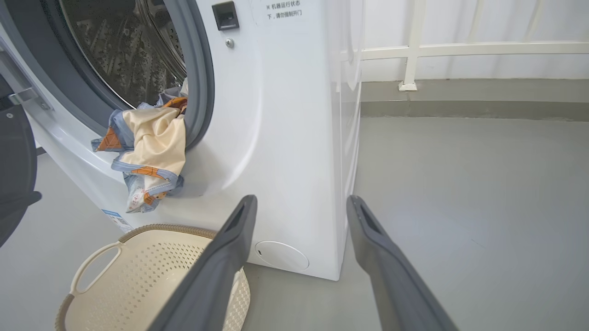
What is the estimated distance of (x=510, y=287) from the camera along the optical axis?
39.5cm

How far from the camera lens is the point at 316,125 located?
0.230m

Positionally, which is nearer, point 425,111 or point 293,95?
point 293,95

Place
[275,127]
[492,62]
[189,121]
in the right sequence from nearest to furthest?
[275,127]
[189,121]
[492,62]

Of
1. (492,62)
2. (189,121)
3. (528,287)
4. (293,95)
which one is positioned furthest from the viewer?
(492,62)

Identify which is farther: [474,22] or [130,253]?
[474,22]

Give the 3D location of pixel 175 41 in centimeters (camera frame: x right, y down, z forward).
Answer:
(-34.2, -35.6, 63.5)

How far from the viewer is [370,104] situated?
35.69 inches

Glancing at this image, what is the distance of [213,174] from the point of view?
0.348 metres

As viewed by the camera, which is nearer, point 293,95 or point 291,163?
point 293,95

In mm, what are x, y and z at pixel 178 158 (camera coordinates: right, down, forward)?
(-154, -9, 299)

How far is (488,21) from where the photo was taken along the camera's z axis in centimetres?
76.5

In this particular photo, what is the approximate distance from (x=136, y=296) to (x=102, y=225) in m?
0.368

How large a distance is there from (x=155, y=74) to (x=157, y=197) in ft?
1.380

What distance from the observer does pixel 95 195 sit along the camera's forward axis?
488 mm

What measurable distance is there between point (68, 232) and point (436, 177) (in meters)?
1.140

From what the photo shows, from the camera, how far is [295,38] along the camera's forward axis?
0.184 m

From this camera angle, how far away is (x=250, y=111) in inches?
10.17

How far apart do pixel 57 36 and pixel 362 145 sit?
792 mm

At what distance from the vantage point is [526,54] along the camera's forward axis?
842 mm

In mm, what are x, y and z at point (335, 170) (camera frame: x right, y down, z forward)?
(49, 7, 271)

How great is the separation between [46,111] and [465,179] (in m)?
0.956

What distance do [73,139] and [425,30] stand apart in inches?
43.51
